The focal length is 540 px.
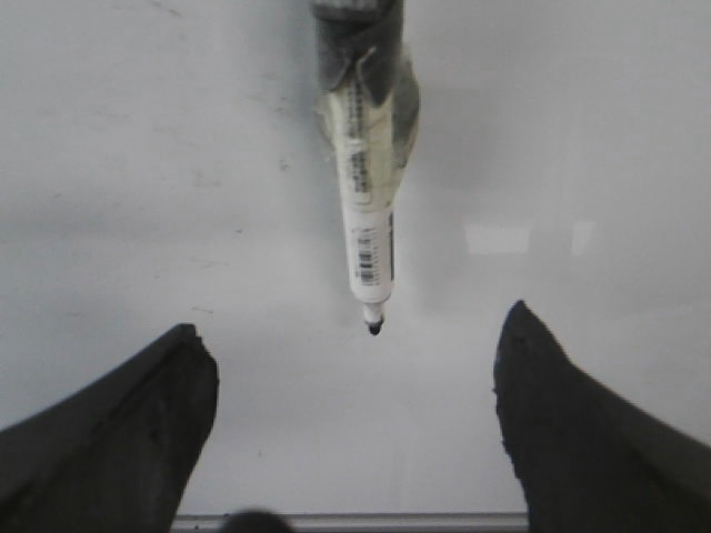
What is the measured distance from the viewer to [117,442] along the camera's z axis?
81mm

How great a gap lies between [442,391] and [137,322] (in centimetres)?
13.2

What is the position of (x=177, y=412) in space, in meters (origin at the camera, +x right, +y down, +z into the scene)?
(-0.033, 0.031, 0.100)

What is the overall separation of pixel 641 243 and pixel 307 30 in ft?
0.449

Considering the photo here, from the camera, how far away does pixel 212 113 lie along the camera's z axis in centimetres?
16.2

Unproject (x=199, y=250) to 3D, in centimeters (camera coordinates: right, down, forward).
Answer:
(-5.5, 0.3, 19.1)

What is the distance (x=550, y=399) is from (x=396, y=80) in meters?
0.083

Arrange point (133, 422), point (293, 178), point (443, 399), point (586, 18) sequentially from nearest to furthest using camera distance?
point (133, 422) → point (586, 18) → point (293, 178) → point (443, 399)

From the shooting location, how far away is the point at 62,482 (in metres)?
0.068

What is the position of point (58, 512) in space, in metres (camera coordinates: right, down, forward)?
(-0.036, 0.033, 0.067)

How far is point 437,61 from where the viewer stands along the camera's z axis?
15.4 centimetres

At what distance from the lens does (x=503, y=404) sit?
0.113 metres

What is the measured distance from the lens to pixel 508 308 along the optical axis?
0.697 feet

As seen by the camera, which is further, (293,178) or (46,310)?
(46,310)

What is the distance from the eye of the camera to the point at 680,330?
223 mm

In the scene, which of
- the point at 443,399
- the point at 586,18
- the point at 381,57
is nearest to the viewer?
the point at 381,57

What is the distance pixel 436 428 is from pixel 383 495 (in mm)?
68

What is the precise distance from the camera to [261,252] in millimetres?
193

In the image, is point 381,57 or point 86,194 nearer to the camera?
point 381,57

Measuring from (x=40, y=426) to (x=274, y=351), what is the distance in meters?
0.148

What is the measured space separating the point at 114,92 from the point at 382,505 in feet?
0.845

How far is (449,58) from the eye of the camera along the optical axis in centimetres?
15.4

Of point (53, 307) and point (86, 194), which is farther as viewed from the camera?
point (53, 307)
